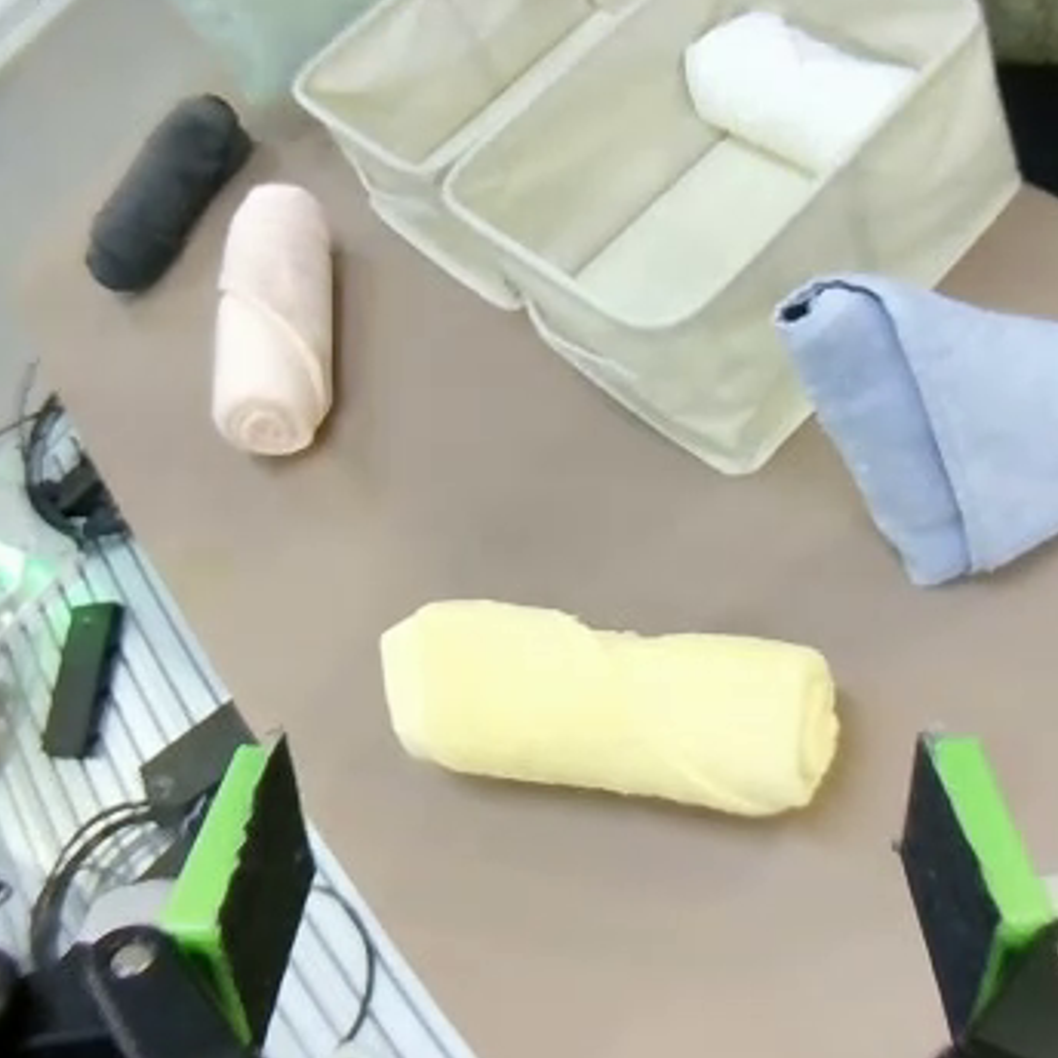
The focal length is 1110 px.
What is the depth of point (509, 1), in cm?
86.0
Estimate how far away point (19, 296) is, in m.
1.078
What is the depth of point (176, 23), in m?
3.325
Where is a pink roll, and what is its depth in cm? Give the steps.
Pixel: (275, 315)
Edges: (219, 319), (330, 319)
Size in pixels = 330 − 219 = 111 px
Real size ≈ 8.2 cm
Distance = focal length × real size / size in pixels = 1110 × 8.2 / 111 = 82.0 cm
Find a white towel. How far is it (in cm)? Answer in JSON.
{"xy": [773, 84], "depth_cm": 68.8}
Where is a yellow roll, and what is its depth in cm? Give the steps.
Pixel: (499, 690)
Edges: (596, 785), (617, 635)
Size in pixels = √((617 − 596)² + (785 − 635)²) = 151 px
Real size ≈ 7.4 cm
Distance = focal length × real size / size in pixels = 1110 × 7.4 / 151 = 54.4 cm
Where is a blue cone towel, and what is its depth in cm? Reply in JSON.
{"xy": [985, 429], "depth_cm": 48.3}
